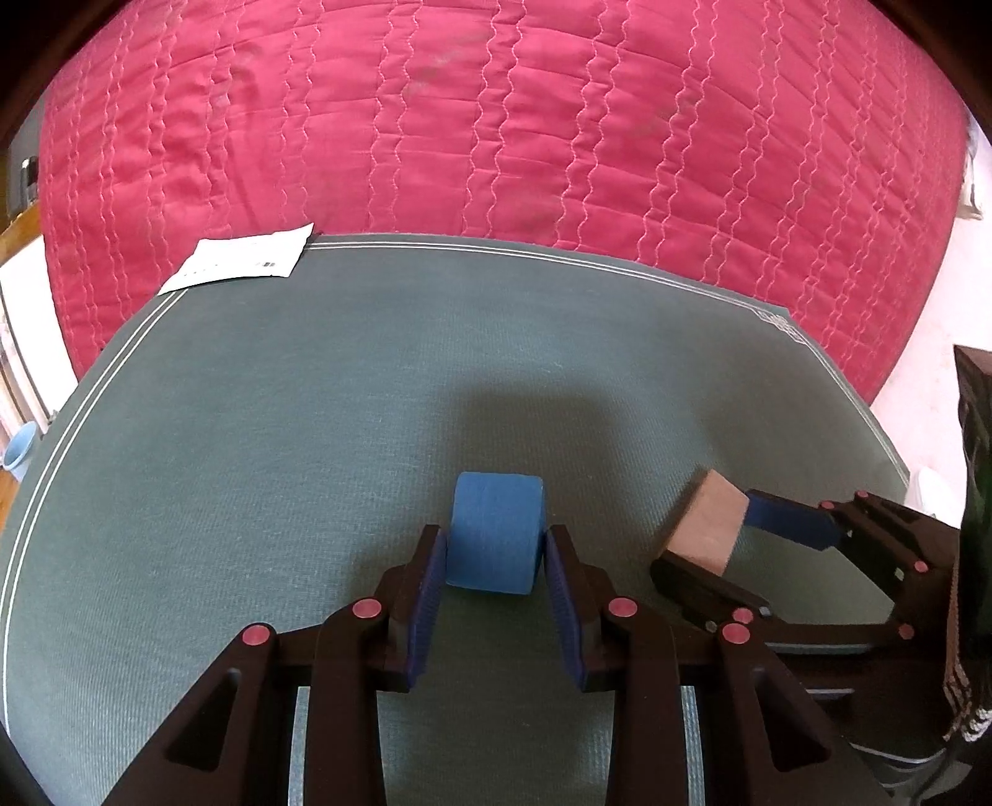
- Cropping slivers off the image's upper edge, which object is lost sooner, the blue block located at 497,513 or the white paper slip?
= the white paper slip
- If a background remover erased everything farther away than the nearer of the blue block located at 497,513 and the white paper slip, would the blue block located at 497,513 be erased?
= no
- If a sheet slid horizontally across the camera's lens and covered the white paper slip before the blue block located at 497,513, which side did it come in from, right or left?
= left
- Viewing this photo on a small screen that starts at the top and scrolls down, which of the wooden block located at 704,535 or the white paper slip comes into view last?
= the wooden block
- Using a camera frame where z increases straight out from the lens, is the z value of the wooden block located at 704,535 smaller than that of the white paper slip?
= yes
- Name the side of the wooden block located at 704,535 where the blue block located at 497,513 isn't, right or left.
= right
